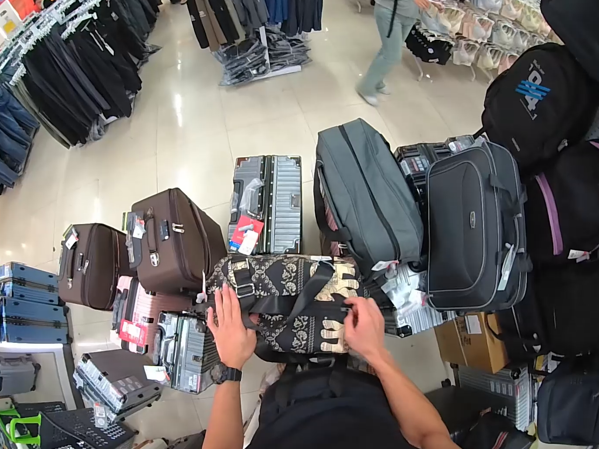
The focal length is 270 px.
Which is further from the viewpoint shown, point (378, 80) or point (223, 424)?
point (378, 80)

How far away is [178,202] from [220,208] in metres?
0.704

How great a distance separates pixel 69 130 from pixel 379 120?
8.658ft

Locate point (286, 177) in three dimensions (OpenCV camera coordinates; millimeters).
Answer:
(-49, -182, 1042)

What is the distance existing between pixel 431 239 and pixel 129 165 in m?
2.130

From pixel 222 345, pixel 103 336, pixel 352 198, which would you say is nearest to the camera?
pixel 222 345

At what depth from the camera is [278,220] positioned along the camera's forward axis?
0.977 m

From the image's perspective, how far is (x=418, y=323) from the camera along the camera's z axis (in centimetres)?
85.3

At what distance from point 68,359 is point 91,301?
1025 millimetres

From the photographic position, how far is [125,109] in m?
1.833

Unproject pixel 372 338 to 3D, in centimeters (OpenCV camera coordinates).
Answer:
(15.6, 23.7, 51.4)

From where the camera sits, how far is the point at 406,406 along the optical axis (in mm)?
404

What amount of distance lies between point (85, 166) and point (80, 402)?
1.974 m

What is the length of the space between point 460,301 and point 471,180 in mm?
358

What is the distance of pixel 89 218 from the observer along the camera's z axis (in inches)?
64.59

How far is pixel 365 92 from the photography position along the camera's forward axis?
1.952 meters

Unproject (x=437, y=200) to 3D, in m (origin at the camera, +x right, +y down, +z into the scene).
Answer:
(0.469, -0.086, 0.827)

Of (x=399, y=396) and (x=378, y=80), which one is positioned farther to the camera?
(x=378, y=80)

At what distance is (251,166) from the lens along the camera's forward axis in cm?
104.3

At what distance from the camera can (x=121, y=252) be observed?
106.6cm

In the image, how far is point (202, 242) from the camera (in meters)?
1.055

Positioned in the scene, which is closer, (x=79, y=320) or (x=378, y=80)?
(x=79, y=320)

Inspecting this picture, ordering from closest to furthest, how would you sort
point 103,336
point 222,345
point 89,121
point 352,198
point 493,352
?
1. point 222,345
2. point 352,198
3. point 493,352
4. point 103,336
5. point 89,121
